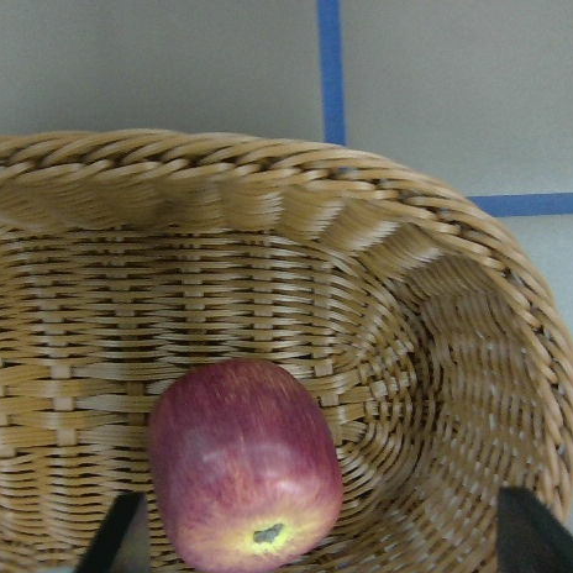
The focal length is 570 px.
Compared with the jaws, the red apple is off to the left.
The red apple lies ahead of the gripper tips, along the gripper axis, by five centimetres.
